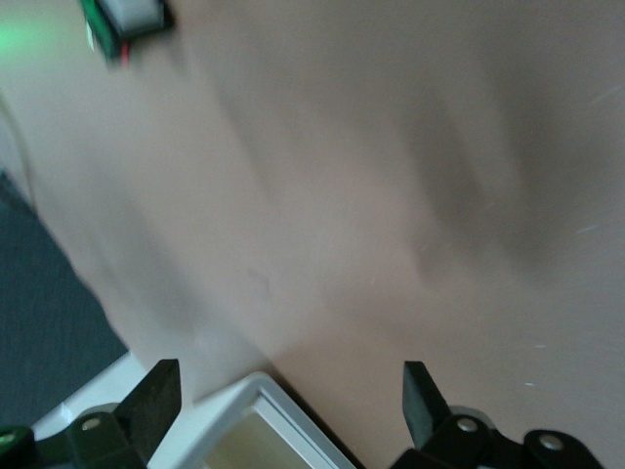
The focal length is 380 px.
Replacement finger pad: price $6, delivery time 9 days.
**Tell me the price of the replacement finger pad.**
The replacement finger pad costs $6.

**closer to camera: the lit green module @ (124, 18) or the point at (163, 83)?**
the lit green module @ (124, 18)

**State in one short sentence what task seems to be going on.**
The gripper is open and empty above a surface, but the exact task isn't clear.

**The point at (156, 199) vs the point at (591, 378): is the first one farther from the camera? Write 1 for yes and 0 for no.**
1

**Which object, the point at (397, 103) or the point at (204, 24), has more distance to the camera?**
the point at (204, 24)

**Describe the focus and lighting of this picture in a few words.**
Slightly blurry, dim and unevenly lit.

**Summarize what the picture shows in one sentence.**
Two black gripper fingers reach in over a pale, shadowed surface with a white-rimmed object at the bottom, a dark grey area at the left, and a small device beside a green glow at the top left.

